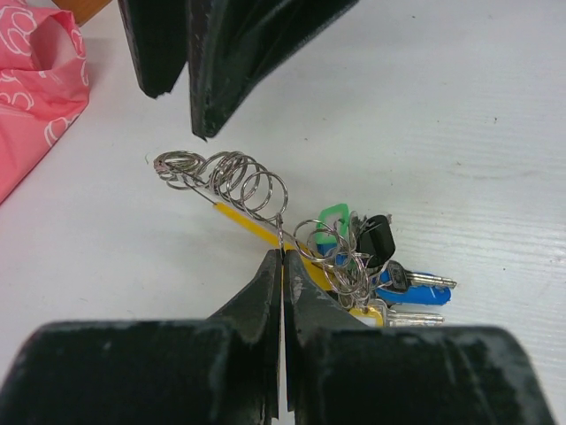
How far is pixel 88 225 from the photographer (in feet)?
0.935

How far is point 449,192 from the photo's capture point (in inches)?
8.84

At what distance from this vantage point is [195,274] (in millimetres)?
251

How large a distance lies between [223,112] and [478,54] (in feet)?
0.698

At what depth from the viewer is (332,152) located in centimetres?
25.1

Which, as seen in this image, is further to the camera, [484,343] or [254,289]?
[254,289]

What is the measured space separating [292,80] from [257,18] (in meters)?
0.177

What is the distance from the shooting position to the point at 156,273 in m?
0.258

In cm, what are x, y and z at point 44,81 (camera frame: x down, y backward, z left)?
(-11.2, -29.3, 20.9)

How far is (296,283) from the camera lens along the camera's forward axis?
0.337ft

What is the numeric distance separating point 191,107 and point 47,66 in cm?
27.2

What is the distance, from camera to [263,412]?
6.5 centimetres

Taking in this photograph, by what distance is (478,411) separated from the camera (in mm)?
29

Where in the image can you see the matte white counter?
[460,97]

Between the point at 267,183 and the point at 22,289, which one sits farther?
the point at 22,289

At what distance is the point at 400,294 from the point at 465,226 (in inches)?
2.54

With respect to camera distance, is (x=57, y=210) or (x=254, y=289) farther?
(x=57, y=210)

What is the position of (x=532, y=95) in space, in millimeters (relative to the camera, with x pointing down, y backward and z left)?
(-78, -229, -164)
